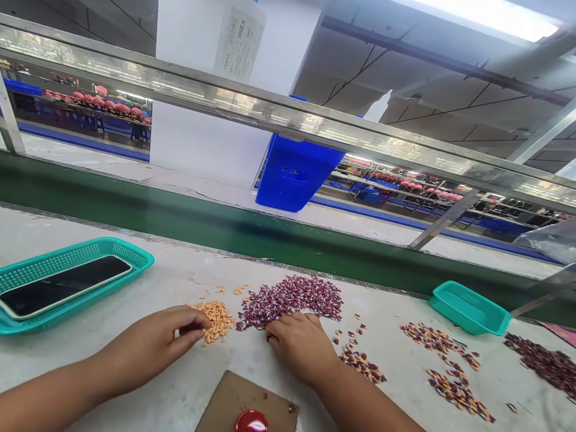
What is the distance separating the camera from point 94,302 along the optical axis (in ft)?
0.945

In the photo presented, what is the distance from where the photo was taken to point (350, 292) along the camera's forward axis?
1.857 ft

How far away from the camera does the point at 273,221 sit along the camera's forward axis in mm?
874

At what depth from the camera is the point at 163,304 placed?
32.9cm

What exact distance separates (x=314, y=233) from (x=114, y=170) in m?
1.036

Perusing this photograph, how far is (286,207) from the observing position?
104.3cm

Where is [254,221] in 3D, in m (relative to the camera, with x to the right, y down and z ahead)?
(-0.147, 0.033, 0.817)

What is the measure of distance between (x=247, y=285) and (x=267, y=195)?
0.656m

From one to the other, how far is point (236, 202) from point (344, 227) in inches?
24.61

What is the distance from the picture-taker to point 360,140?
561.3 centimetres

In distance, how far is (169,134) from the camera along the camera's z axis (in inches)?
41.47

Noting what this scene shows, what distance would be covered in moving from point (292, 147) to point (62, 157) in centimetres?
108.3

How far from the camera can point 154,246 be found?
453mm

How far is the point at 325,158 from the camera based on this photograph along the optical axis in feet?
2.903

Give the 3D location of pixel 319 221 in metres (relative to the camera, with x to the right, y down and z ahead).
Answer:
(0.165, 0.042, 1.061)

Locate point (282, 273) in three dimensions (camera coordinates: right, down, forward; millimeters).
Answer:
(-16, 211, 532)

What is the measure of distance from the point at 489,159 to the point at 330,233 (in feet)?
2.027
